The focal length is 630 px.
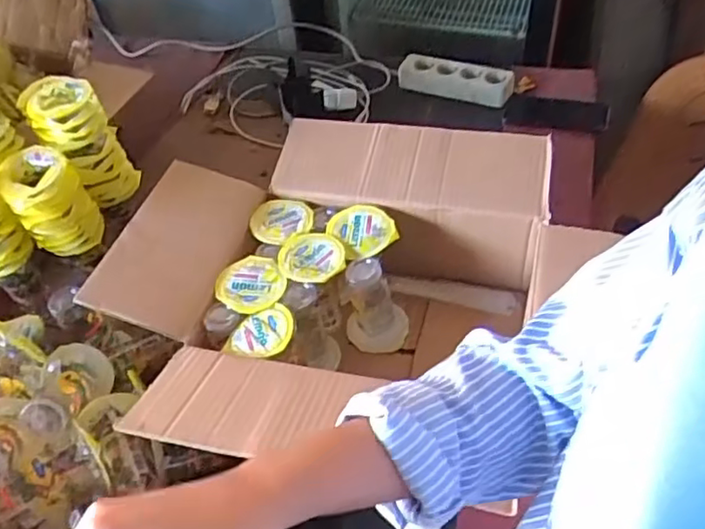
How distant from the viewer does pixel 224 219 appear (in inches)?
29.92

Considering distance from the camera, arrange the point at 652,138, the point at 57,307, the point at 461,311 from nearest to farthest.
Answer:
the point at 57,307 < the point at 461,311 < the point at 652,138

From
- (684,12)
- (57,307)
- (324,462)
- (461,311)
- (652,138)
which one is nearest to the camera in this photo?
(324,462)

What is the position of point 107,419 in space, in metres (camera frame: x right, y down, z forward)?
(-0.243, 0.154, 0.628)

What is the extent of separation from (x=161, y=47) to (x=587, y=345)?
117.1 centimetres

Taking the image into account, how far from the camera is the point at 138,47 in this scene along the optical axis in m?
1.32

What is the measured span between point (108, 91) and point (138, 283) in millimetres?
545

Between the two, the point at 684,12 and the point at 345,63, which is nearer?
the point at 345,63

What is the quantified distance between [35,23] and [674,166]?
117.5cm

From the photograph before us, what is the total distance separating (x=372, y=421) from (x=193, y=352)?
0.33 meters

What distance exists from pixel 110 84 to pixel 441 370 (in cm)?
89.6

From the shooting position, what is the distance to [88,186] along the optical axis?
0.76 m

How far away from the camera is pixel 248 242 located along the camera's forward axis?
0.73 metres

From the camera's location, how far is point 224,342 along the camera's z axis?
65.5cm

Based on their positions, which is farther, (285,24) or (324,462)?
(285,24)

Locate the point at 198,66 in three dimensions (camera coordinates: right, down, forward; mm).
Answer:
(-315, -406, 1298)

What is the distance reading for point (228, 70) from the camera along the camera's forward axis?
3.910 feet

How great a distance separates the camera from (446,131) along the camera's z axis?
803mm

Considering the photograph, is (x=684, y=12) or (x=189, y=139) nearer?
(x=189, y=139)

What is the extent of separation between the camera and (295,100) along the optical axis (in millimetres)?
1114

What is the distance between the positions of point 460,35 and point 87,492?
4.144ft

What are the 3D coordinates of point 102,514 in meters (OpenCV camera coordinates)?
(-0.110, 0.110, 0.279)

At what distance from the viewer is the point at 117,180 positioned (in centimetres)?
78.6
